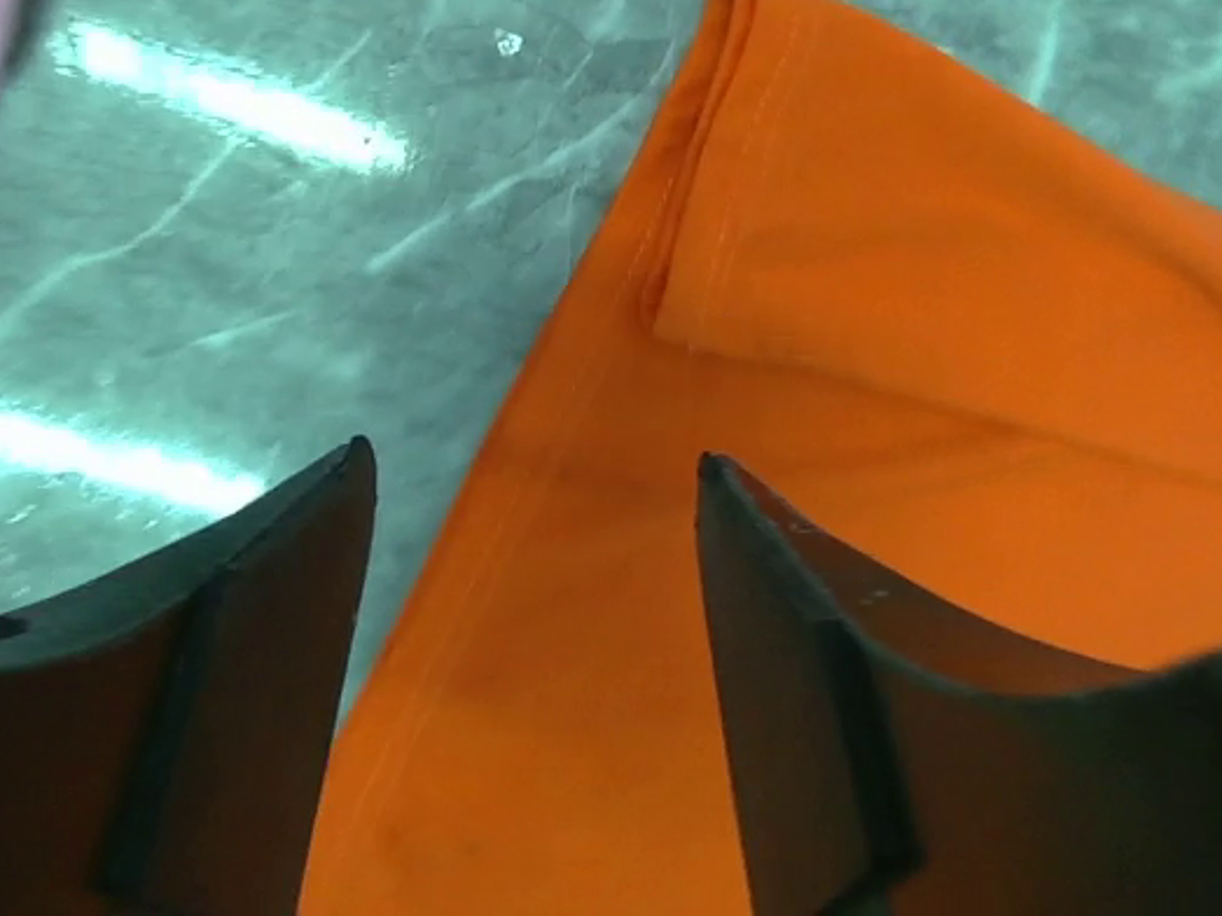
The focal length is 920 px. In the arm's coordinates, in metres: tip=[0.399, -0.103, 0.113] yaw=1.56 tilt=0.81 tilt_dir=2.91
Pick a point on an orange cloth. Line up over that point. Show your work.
Orange cloth: pixel (1022, 368)
Going straight down, the gripper lands at: (468, 392)
Offset right in the image: about 0.158 m
Offset up in the image: about 0.006 m
Image right, in the arm's axes = (cos(yaw), sin(yaw)) = (cos(1.56), sin(1.56)) = (0.011, 1.000)
Image up, in the arm's axes = (-sin(yaw), cos(yaw)) = (-1.000, 0.011)
Move = offset right * image right + offset up * image up = 0.158 * (0.011, 1.000) + 0.006 * (-1.000, 0.011) = (-0.004, 0.158) m
Target = tip + move = (0.399, -0.103) + (-0.004, 0.158) = (0.395, 0.055) m
Length of the move = sqrt((-0.004)^2 + 0.158^2) = 0.158 m
Lined up to begin with (within 0.02 m)? 0.158 >= 0.02, so no
